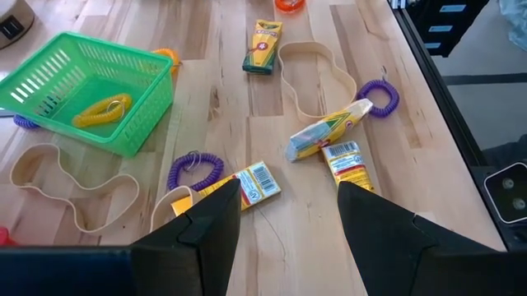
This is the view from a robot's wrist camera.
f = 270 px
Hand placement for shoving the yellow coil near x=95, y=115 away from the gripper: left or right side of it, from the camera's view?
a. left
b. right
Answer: b
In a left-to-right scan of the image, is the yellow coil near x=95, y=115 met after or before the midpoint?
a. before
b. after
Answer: a
